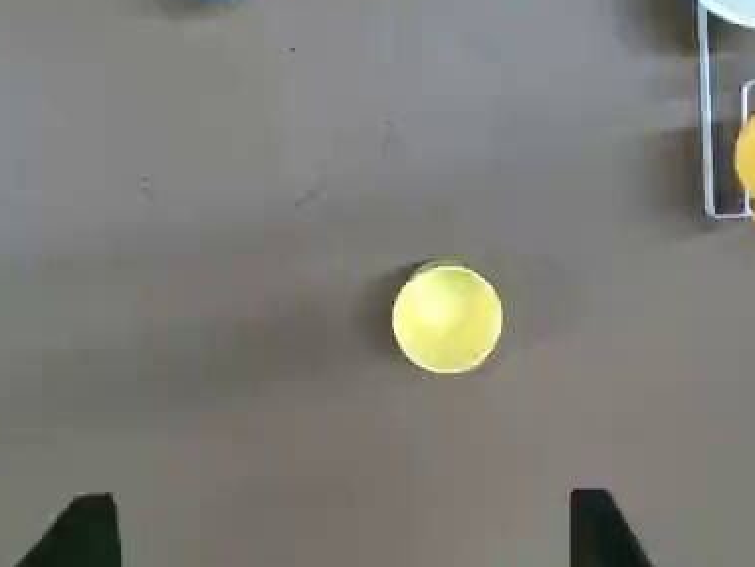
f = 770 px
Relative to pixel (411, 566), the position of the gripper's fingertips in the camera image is higher.
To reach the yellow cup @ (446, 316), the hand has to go right.
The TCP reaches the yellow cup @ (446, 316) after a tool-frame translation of 45 mm right, 54 mm down and 384 mm forward.
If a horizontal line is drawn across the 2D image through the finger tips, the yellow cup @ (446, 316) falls above it.
